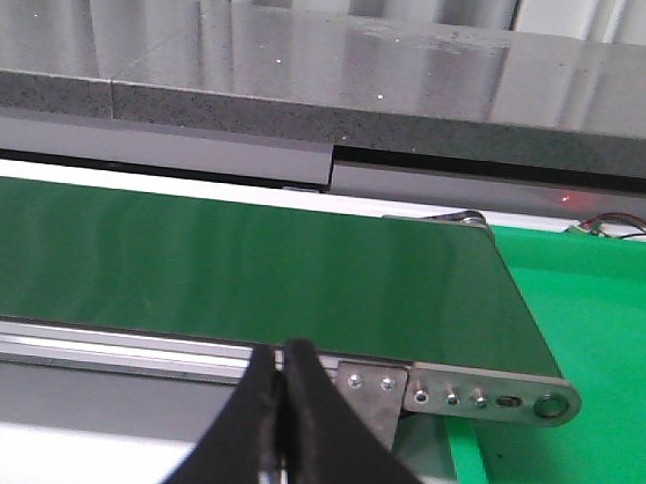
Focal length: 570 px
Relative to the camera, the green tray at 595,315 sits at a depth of 44.3 cm.
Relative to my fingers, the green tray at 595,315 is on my right.
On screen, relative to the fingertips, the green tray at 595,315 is higher.
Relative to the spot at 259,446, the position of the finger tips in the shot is higher.
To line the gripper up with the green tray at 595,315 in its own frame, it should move 23.9 cm right and 14.5 cm down.
